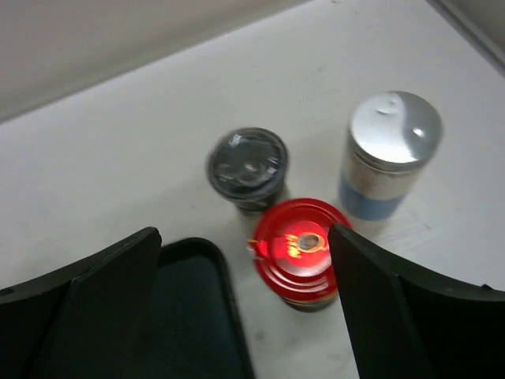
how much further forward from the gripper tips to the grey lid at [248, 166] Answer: About 8.1 centimeters.
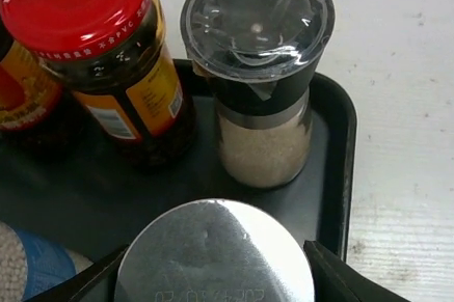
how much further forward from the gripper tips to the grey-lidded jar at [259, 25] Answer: About 7.6 centimeters.
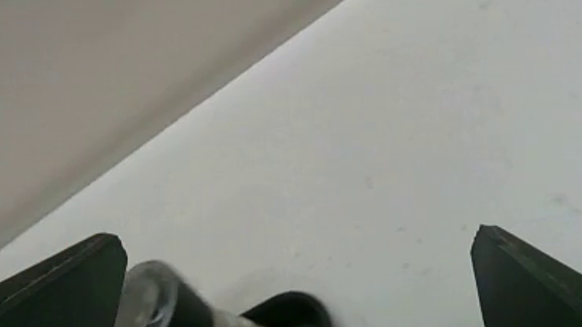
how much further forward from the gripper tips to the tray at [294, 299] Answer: About 11.3 centimeters.
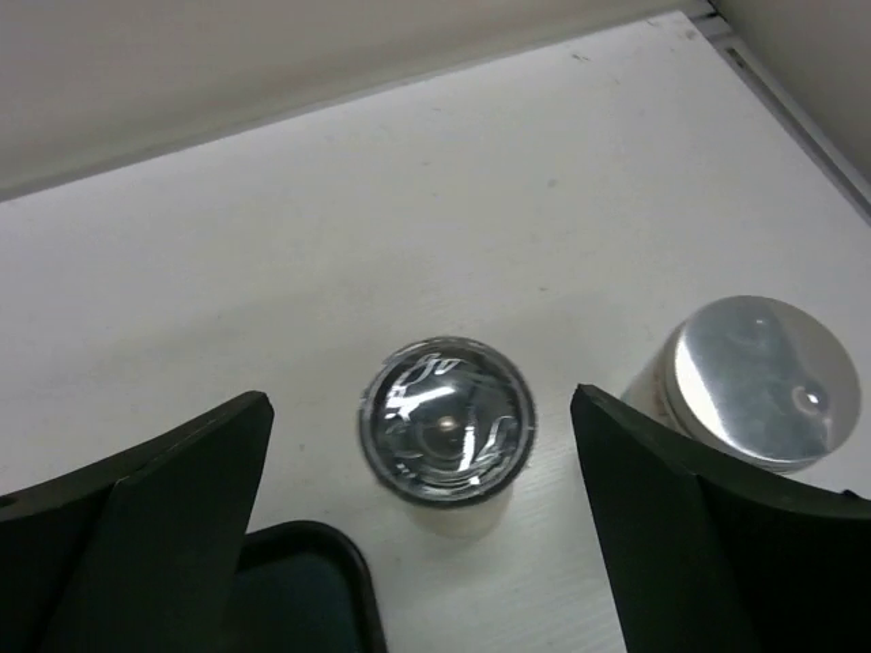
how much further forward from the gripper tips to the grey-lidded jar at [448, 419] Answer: About 1.6 centimeters.
